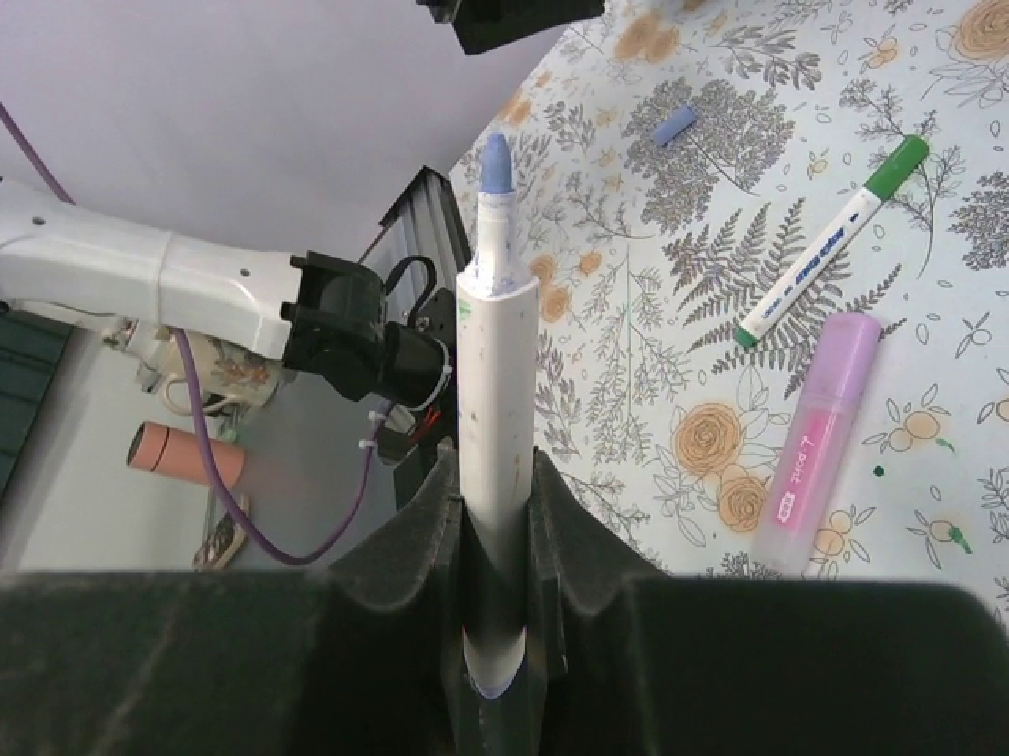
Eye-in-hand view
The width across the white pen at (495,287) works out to 1.2 cm.
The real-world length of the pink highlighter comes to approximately 11.6 cm.
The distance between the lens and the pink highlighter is 26.6 cm.
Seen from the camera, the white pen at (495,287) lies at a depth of 8.9 cm.
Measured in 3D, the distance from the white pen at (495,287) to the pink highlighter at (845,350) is 23.1 cm.
